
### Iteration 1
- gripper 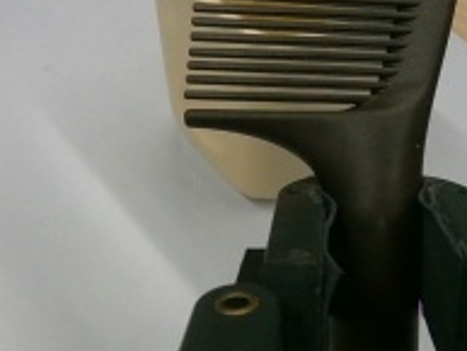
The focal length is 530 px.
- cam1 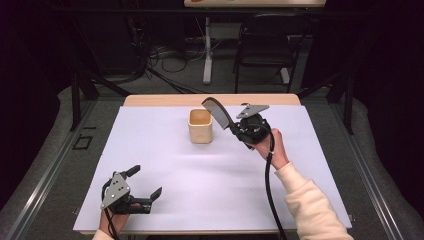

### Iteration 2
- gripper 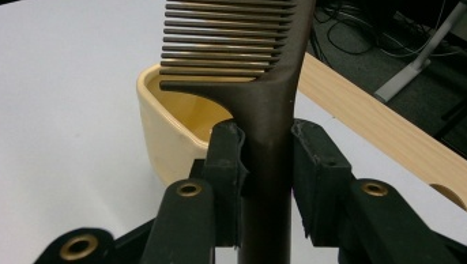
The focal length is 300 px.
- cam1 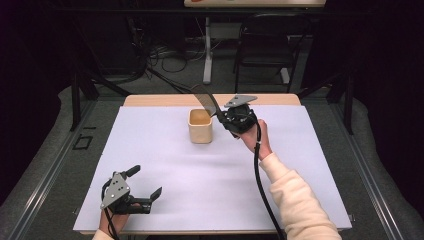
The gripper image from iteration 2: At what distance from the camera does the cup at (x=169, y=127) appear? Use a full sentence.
Measured from the camera, the cup at (x=169, y=127) is 0.174 meters away.
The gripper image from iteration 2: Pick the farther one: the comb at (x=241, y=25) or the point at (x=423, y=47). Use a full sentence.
Of the comb at (x=241, y=25) and the point at (x=423, y=47), the more distant from the viewpoint is the point at (x=423, y=47).
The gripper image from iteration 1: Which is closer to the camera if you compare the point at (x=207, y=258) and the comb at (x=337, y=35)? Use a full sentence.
In the comparison between the point at (x=207, y=258) and the comb at (x=337, y=35), the closer to the camera is the comb at (x=337, y=35).
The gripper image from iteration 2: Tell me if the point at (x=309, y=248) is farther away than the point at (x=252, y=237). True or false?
true
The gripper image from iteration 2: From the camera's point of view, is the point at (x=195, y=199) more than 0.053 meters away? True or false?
true
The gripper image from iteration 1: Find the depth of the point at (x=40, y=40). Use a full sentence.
Judging by eye, the point at (x=40, y=40) is 0.330 meters from the camera.
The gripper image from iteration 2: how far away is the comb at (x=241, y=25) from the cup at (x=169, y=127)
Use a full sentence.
The direct distance between the cup at (x=169, y=127) and the comb at (x=241, y=25) works out to 0.092 meters.
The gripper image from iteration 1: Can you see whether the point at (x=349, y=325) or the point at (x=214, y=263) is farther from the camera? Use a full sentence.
Comparing the point at (x=214, y=263) and the point at (x=349, y=325), the more distant object is the point at (x=214, y=263).
